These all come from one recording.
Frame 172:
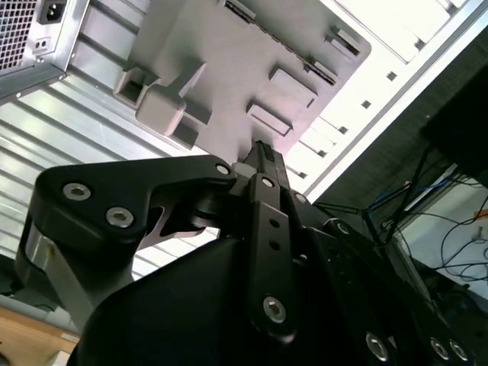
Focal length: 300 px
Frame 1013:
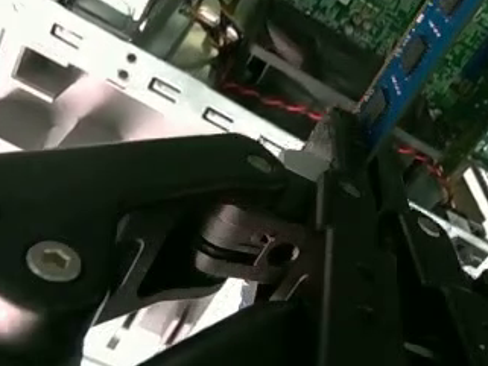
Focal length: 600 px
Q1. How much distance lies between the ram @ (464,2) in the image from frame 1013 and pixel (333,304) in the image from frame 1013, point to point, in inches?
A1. It comes to 3.6 inches.

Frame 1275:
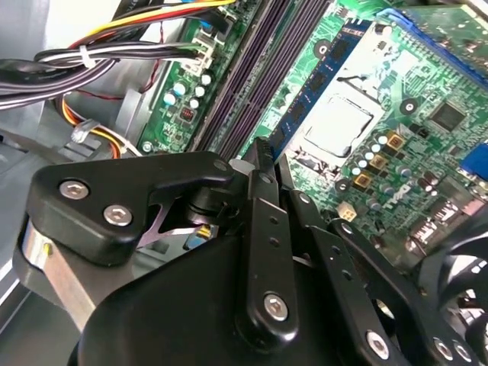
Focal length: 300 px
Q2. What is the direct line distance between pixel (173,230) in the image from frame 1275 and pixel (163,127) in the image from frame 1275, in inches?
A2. Just about 5.1 inches.

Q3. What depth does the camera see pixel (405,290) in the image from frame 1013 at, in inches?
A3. Pixel (405,290) in the image from frame 1013 sits about 4.3 inches away.

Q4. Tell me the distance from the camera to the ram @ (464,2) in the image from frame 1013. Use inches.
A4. That's 5.5 inches.

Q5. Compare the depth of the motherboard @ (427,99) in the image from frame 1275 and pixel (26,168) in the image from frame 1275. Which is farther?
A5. The motherboard @ (427,99) in the image from frame 1275 is further away.

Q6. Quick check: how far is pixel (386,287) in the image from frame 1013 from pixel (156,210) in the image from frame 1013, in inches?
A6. Around 1.5 inches.

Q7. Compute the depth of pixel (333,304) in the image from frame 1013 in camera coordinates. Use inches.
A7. The depth is 3.3 inches.

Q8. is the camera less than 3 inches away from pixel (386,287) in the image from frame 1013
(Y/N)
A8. N

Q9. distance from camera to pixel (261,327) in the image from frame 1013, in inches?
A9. Roughly 3.3 inches.

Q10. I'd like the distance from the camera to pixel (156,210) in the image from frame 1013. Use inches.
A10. 3.8 inches, roughly.

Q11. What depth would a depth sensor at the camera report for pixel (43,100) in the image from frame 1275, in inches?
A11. Somewhere near 6.0 inches.

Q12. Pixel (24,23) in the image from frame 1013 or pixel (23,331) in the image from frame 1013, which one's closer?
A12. Pixel (23,331) in the image from frame 1013 is the nearer one.

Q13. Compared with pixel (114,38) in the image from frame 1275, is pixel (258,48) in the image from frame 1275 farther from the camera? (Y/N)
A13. Y

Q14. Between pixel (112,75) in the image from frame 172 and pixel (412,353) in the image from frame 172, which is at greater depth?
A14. It's pixel (112,75) in the image from frame 172.

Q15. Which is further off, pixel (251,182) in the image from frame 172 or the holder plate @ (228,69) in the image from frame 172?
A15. My answer is the holder plate @ (228,69) in the image from frame 172.

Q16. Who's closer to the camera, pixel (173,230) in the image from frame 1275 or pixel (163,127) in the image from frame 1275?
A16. Pixel (173,230) in the image from frame 1275 is nearer.

